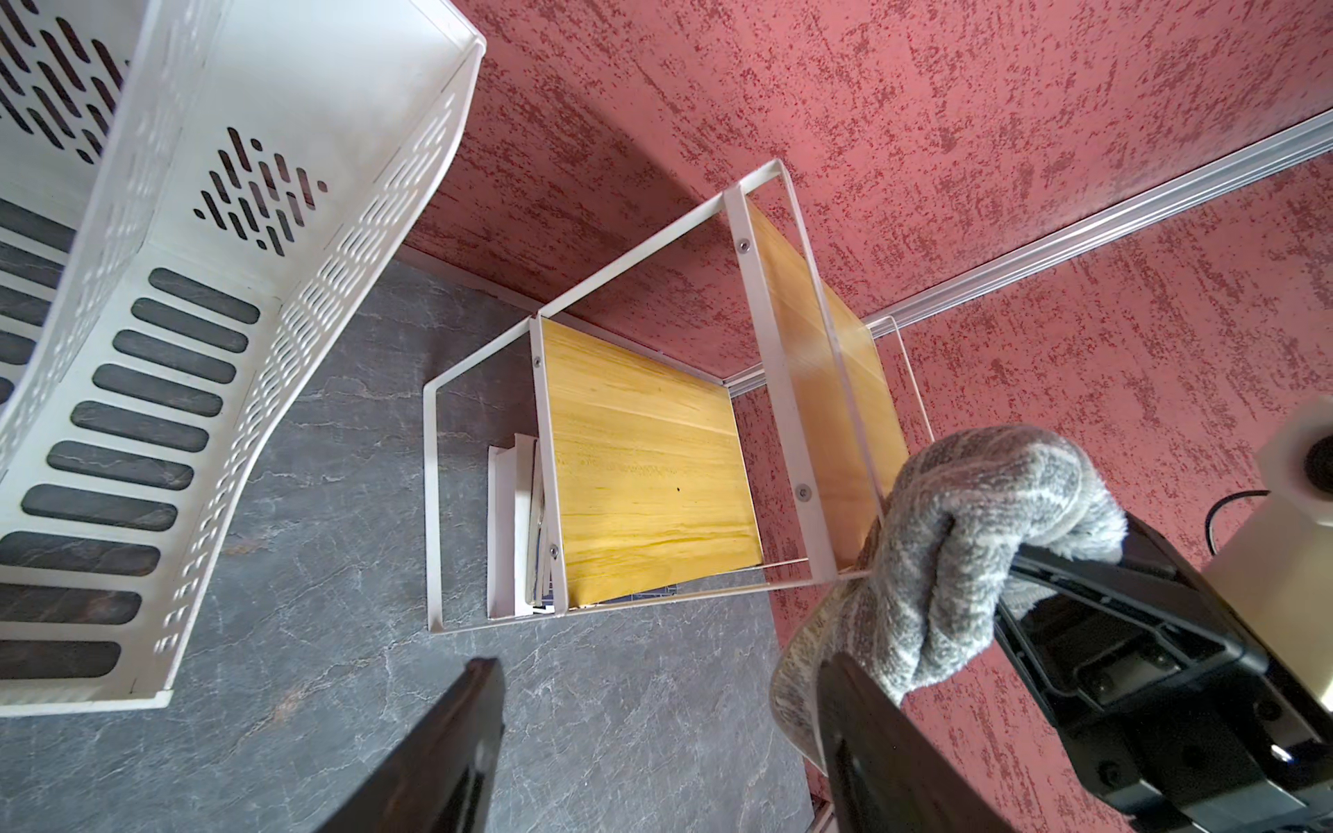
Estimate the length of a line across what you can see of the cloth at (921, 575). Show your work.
True span ≈ 15.9 cm
Endpoints: (771, 684), (1086, 456)
Span in pixels = sqrt((1086 - 771)^2 + (684 - 456)^2) = 389 px
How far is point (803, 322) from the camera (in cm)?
28.5
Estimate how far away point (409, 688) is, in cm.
35.8
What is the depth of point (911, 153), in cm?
49.3
